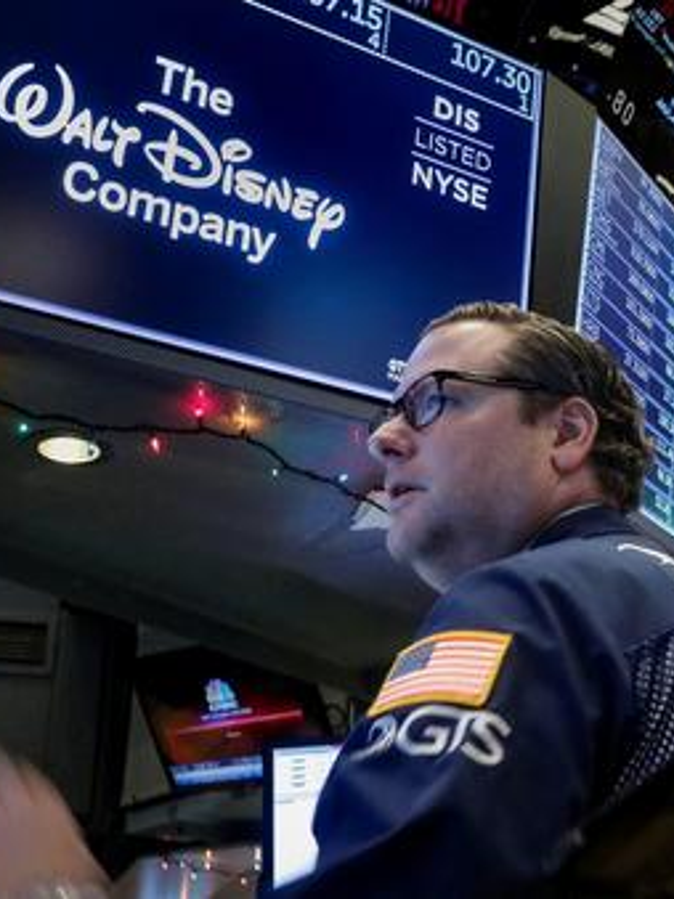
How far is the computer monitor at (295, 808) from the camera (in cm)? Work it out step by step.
Edges: (299, 744), (293, 880)
Actual size ≈ 32.9 cm
Size in the image = √((299 - 293)² + (880 - 744)²) = 136 px
Focal length ≈ 1380 px
Distance from the camera = focal length × actual size / size in the image = 1380 × 32.9 / 136 = 333.8 cm
